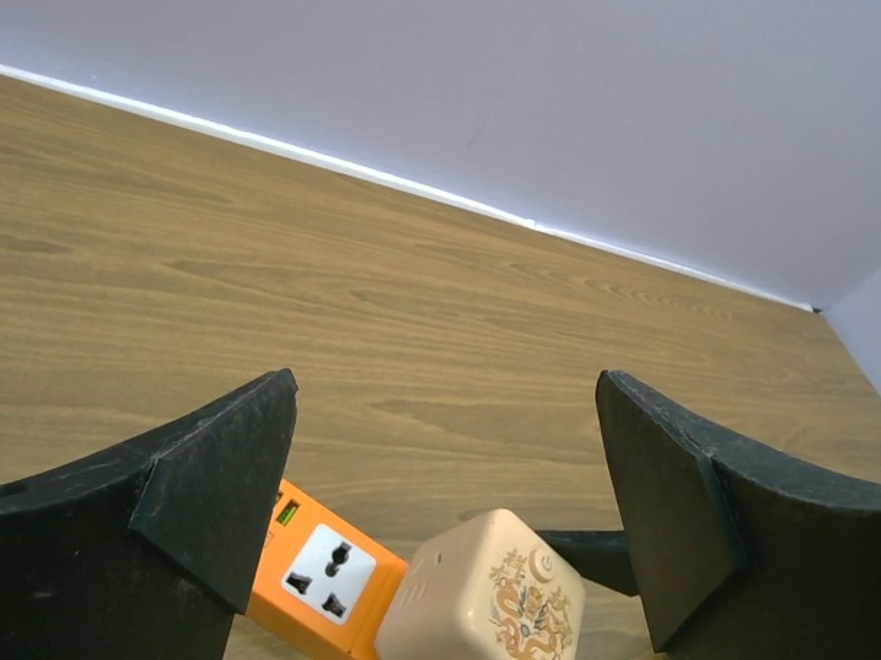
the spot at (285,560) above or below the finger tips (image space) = Below
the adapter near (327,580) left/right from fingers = Left: 0.058 m
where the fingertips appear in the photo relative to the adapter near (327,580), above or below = Above
